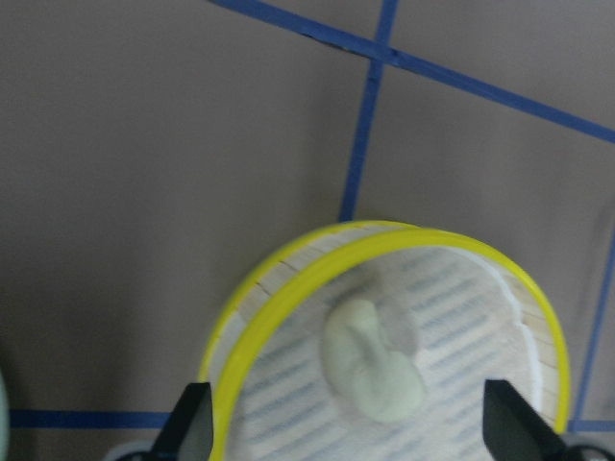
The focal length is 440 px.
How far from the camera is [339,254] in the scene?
211 millimetres

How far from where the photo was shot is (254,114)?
0.829ft

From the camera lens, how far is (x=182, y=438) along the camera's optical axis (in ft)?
0.374

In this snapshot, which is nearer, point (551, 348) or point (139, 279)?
point (139, 279)

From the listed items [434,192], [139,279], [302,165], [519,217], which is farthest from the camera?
[519,217]

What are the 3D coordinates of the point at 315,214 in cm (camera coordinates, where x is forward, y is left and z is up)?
(27.2, -0.2, 0.9)

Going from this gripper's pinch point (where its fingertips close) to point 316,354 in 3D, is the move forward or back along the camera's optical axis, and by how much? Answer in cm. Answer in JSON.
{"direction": "forward", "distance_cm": 9.8}

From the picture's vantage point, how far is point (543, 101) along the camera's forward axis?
0.320m

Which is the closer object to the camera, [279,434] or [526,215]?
[279,434]

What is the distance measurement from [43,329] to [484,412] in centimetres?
21.3

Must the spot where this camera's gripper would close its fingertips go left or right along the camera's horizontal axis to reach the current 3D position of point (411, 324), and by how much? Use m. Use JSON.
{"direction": "right", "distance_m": 0.050}

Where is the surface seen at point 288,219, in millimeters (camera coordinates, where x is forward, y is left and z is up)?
(267, 14, 6)

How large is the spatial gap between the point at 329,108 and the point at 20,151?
16.5 cm

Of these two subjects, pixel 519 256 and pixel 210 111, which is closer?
pixel 210 111

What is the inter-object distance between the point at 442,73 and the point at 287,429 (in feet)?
0.790

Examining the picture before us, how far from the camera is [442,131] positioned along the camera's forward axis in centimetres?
29.5

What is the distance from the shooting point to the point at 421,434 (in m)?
0.281

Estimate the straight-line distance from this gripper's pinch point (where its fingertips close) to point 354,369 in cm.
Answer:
10.0

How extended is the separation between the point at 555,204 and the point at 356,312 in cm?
19.0

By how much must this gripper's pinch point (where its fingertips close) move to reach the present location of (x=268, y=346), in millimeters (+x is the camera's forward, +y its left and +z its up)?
(88, 36, -7)

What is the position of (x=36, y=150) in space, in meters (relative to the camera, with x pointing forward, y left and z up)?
(0.220, 0.136, 0.039)

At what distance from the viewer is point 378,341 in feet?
0.857

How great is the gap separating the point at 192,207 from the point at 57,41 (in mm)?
104

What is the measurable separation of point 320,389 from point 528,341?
13.5 centimetres

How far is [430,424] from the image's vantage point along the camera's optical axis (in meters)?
0.283

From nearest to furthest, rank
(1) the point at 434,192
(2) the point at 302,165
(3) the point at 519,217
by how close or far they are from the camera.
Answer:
(2) the point at 302,165
(1) the point at 434,192
(3) the point at 519,217

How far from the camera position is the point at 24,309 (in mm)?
226
